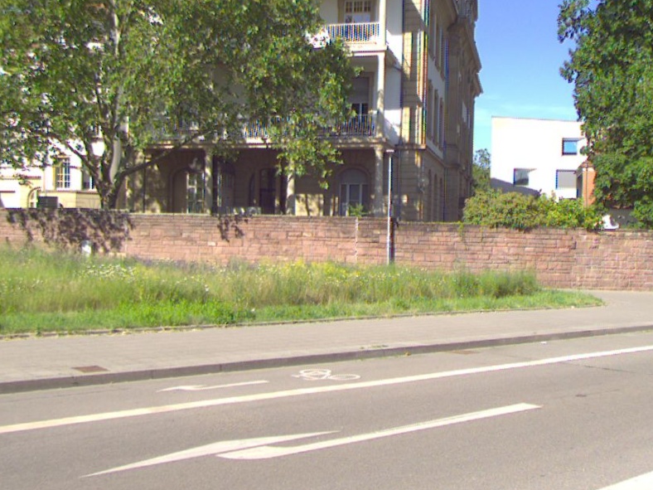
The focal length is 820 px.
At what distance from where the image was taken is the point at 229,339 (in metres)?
12.5

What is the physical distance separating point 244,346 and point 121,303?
3.49 meters

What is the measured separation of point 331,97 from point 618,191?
39.8 m

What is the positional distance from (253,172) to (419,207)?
928 centimetres

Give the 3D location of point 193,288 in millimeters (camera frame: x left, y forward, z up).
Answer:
(2556, 15785, -820)

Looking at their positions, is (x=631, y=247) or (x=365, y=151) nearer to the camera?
(x=631, y=247)

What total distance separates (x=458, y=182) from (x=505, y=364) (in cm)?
4254

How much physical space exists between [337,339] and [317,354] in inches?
48.8

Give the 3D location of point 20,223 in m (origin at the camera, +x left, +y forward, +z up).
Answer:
(12.58, 33.55, 0.85)

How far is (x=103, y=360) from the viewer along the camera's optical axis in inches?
400

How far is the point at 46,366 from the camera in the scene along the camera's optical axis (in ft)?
31.3

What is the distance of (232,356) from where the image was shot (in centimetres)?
1091

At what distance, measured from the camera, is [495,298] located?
65.5 ft

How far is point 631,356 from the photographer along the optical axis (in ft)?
41.3

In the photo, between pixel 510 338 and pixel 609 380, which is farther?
pixel 510 338

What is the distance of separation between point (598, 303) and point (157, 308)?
502 inches

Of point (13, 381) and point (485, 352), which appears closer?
point (13, 381)

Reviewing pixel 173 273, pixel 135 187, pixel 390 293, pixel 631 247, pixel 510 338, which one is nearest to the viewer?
pixel 510 338

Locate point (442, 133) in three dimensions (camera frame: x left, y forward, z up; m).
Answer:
(-7.34, 52.09, 6.76)

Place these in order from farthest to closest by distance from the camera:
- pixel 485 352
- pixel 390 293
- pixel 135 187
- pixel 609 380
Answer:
pixel 135 187 > pixel 390 293 > pixel 485 352 > pixel 609 380

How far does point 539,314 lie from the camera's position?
18107 mm

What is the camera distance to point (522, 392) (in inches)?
357

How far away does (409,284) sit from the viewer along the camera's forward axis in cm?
1999
